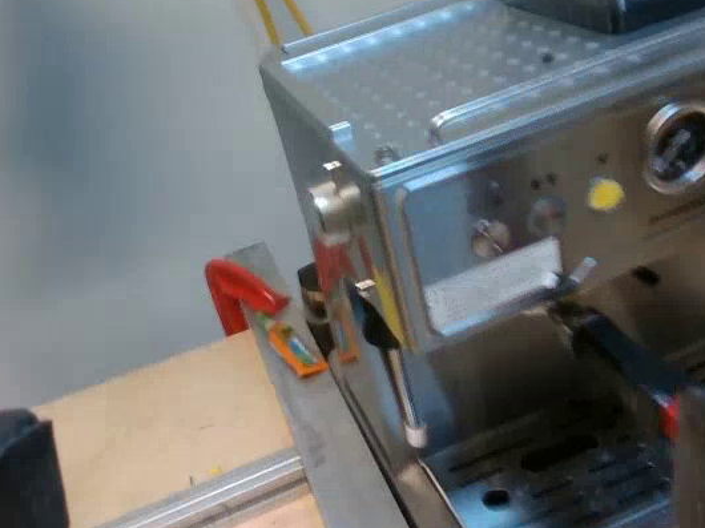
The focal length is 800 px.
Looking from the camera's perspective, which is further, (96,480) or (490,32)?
(96,480)

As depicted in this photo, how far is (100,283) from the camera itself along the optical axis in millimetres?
1113

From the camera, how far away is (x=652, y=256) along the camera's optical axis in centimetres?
40.4

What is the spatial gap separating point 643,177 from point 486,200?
0.259 feet

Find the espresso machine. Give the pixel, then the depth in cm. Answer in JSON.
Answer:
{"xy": [512, 204], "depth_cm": 36.8}

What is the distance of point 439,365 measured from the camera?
539mm

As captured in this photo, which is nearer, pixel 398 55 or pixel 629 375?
pixel 629 375

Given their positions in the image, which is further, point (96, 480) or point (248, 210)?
point (248, 210)

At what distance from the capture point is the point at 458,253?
37.1 centimetres

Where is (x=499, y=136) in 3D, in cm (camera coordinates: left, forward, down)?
(-6.4, 35.1, -5.5)

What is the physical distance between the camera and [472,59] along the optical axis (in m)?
0.455

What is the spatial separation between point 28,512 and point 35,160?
0.995 metres

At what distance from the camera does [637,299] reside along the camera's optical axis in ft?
1.868

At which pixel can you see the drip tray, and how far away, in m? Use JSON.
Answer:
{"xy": [552, 471], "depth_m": 0.532}

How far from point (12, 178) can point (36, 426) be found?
1002 millimetres

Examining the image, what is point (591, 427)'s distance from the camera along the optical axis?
558 mm

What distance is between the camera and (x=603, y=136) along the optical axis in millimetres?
366

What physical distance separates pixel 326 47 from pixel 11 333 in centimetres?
78.9

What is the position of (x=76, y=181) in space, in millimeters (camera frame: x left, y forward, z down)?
(356, 1046, -106)
